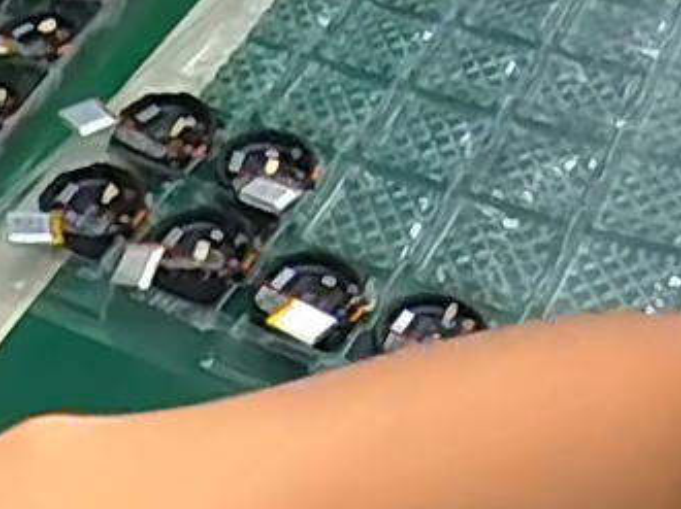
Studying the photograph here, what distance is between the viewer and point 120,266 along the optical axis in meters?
0.507

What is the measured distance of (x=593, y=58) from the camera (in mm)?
661

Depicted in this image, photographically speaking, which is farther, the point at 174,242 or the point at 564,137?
the point at 564,137

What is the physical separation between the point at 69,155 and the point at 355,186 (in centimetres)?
13.9

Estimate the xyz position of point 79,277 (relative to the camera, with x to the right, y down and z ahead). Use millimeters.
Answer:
(-114, 10, 506)

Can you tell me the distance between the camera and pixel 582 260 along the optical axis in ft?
1.764

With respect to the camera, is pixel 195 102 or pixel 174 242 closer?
pixel 174 242

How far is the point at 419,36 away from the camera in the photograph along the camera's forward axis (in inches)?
26.25

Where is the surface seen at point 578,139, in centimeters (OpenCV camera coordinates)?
(12.3, -6.0, 60.4)

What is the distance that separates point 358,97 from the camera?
62.5 centimetres

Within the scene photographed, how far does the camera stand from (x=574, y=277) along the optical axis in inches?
20.85

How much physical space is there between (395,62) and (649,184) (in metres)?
0.158

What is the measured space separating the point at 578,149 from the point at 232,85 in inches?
7.38

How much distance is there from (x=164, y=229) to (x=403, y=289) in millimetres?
117

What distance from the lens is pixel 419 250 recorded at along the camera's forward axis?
1.773 ft

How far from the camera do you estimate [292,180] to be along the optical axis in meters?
0.566

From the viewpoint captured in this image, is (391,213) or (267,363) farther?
(391,213)

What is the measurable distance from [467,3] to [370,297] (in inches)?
9.65

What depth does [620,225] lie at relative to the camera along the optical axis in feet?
1.835

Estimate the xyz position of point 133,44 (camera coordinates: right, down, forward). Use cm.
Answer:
(-11.9, -12.1, 66.8)

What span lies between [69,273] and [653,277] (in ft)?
0.855

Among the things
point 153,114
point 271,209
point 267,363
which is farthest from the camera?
point 153,114

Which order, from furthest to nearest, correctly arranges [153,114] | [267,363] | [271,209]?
1. [153,114]
2. [271,209]
3. [267,363]
